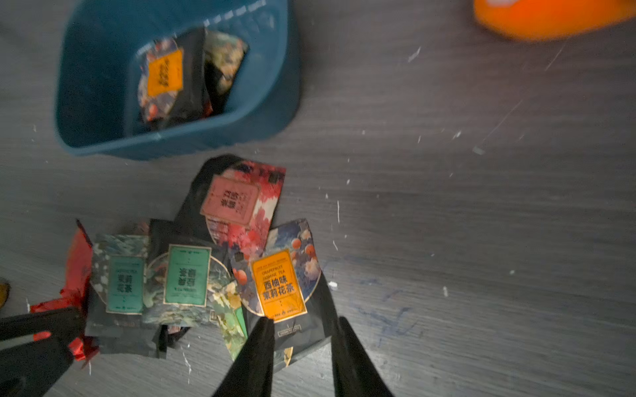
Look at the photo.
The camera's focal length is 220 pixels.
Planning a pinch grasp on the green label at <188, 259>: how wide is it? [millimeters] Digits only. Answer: 37
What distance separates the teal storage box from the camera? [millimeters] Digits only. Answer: 243
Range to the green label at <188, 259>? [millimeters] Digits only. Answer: 202
